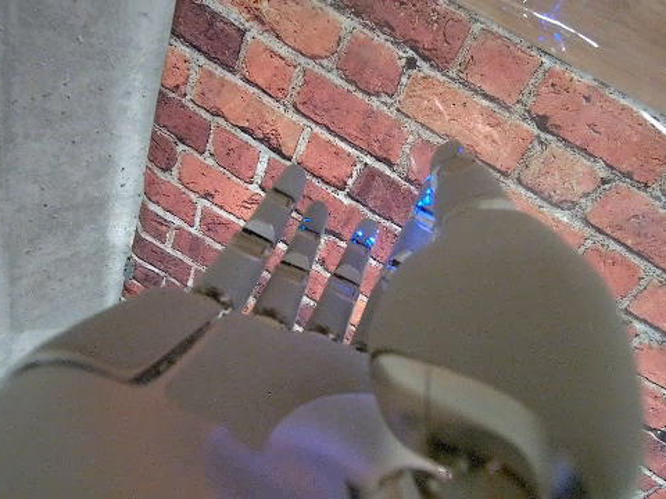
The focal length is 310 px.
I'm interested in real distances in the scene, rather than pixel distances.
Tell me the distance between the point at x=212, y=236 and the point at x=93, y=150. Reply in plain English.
Measured point to point, the point at x=212, y=236 and the point at x=93, y=150 are 0.230 m apart.
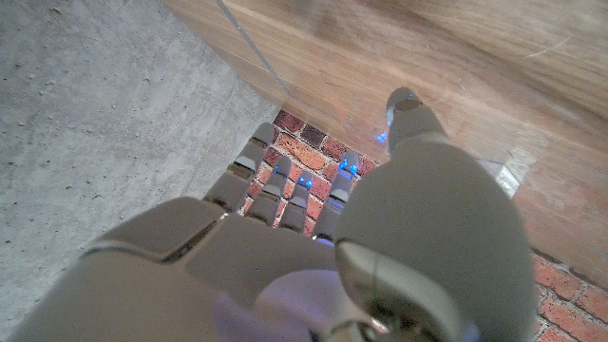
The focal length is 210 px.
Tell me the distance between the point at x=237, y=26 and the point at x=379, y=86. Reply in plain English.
Measured point to point, the point at x=237, y=26 and the point at x=379, y=86 are 0.224 m apart.
